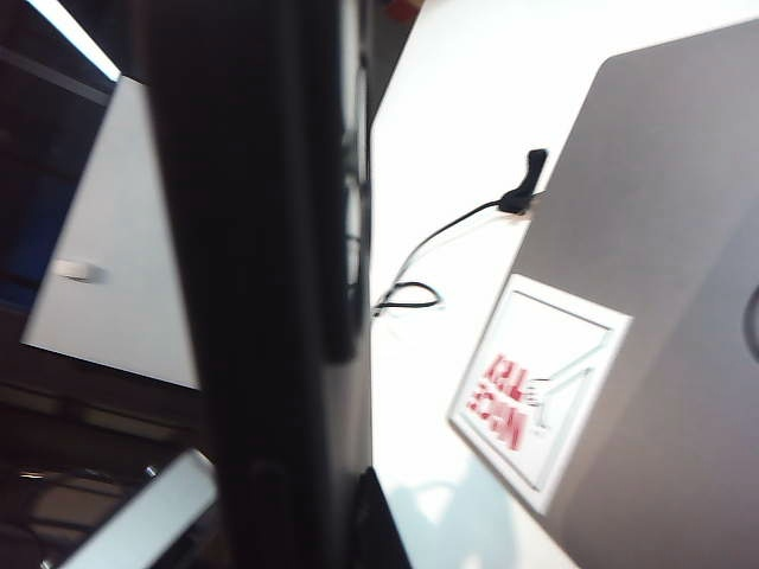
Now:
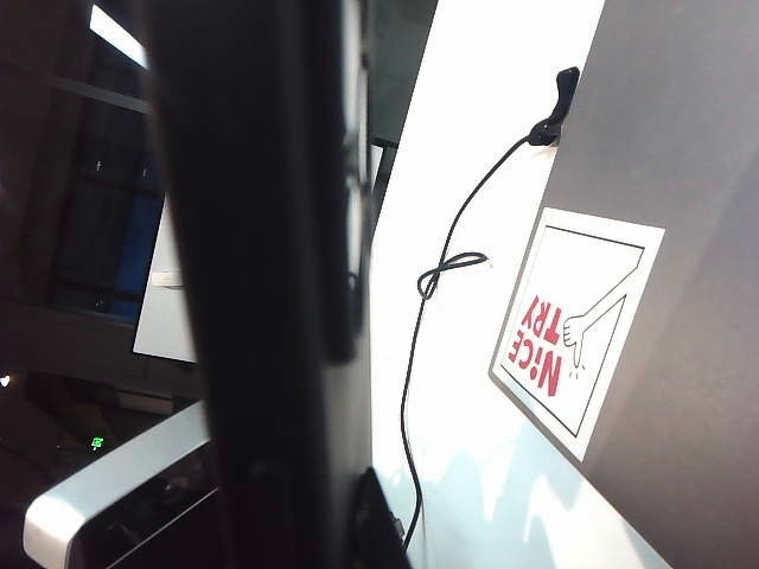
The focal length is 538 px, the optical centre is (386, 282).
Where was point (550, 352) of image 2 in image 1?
[513, 408]
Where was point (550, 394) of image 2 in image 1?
[512, 447]
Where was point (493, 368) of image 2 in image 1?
[451, 414]
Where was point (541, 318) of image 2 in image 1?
[504, 375]
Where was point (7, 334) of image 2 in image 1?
out of view
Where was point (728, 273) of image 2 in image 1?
[686, 367]
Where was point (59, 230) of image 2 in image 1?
out of view
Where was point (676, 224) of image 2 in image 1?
[640, 315]
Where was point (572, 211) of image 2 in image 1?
[541, 282]
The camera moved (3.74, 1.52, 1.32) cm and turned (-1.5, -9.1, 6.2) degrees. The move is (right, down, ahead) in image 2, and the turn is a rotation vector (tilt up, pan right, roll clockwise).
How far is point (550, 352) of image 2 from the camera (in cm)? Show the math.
Match in image 1: (513, 408)
Lens distortion: small
Corrected for the turn = (513, 408) rotated by (1.5, 9.1, -6.2) degrees = (619, 380)
Disparity in x = 619 - 550 = 69 px
Pixels from centre = 619 - 386 = 233 px
Depth = (focal length * move right - pixels from centre * move ahead) / disparity = (538 * 3.74 - 233 * 1.32) / 69 = (2012.12 - 307.56) / 69 = 1704.56 / 69 = 24.7 cm
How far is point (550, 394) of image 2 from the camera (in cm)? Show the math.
Match in image 1: (512, 447)
Lens distortion: small
Corrected for the turn = (512, 447) rotated by (1.5, 9.1, -6.2) degrees = (623, 420)
Disparity in x = 623 - 550 = 73 px
Pixels from centre = 623 - 386 = 237 px
Depth = (focal length * move right - pixels from centre * move ahead) / disparity = (538 * 3.74 - 237 * 1.32) / 73 = (2012.12 - 312.84) / 73 = 1699.28 / 73 = 23.3 cm
